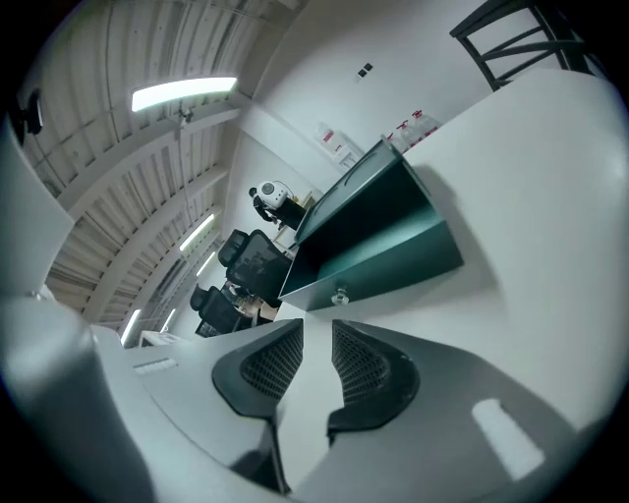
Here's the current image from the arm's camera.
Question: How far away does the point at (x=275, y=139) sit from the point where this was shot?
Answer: Approximately 2.040 m

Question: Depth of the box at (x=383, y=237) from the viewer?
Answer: Approximately 0.194 m

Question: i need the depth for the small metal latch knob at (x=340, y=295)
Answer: Approximately 0.151 m

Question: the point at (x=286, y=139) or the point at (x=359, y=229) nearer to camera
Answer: The point at (x=359, y=229)

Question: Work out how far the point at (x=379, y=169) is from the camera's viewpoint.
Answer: Approximately 0.159 m

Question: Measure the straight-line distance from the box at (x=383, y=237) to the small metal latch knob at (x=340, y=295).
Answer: Approximately 0.103 m

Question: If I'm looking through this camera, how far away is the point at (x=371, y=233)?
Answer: Approximately 0.220 m

